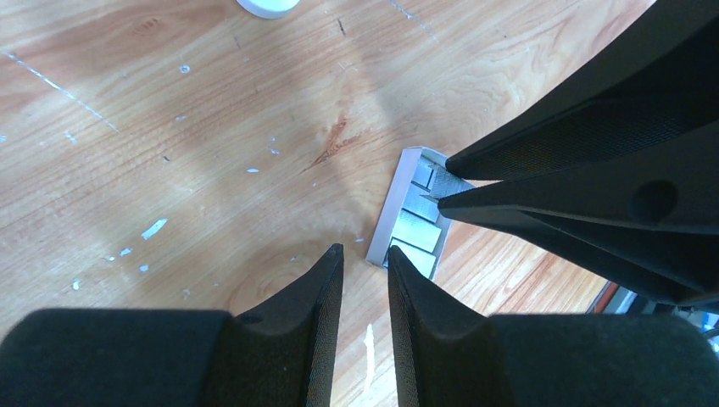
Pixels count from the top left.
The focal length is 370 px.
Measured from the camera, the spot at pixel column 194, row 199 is 126 millimeters away.
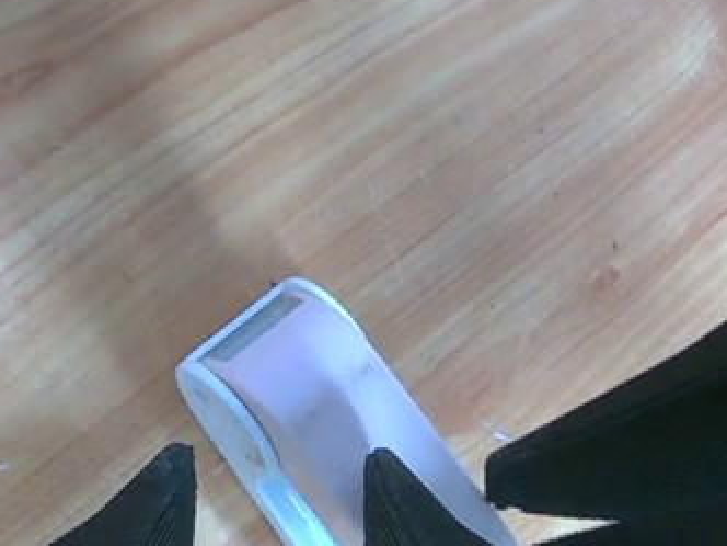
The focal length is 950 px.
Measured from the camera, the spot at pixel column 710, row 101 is 254 millimeters away.
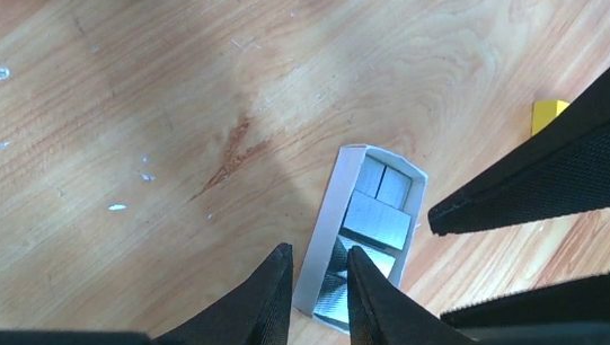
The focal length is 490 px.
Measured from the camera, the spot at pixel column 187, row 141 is 137 millimeters away.
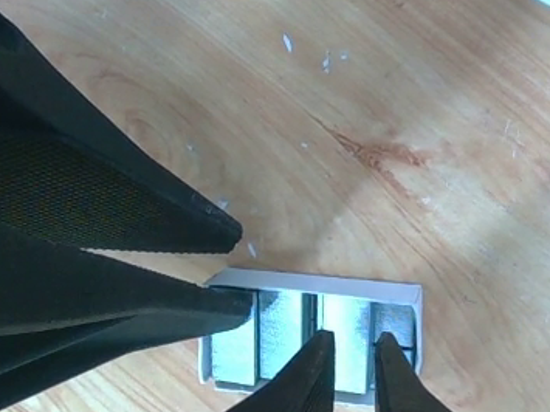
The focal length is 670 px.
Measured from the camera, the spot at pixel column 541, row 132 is 154 millimeters away.
